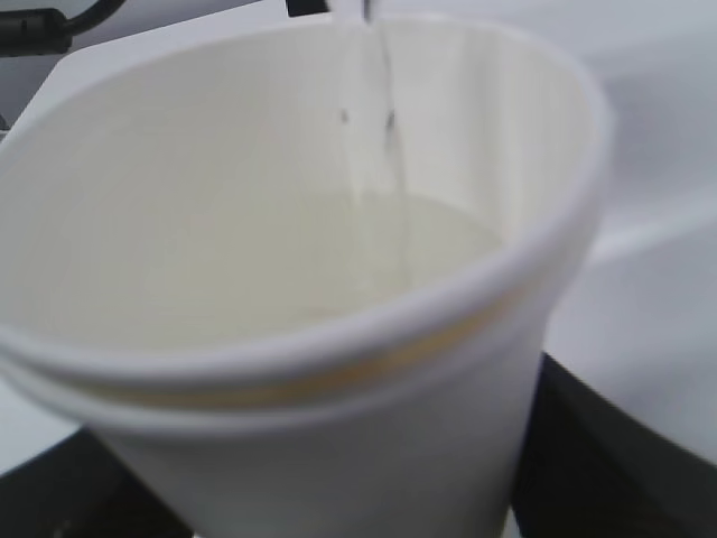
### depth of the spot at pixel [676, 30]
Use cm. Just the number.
38.0

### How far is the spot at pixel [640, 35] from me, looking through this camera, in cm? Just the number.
38.4

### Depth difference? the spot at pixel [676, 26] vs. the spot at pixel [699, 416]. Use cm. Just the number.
21.5

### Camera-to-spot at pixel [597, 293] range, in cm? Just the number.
21.4

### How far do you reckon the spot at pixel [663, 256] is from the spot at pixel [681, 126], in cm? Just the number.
10.6

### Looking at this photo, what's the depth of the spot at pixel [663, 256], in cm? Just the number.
22.3

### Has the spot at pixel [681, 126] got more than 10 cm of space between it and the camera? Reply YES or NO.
YES.

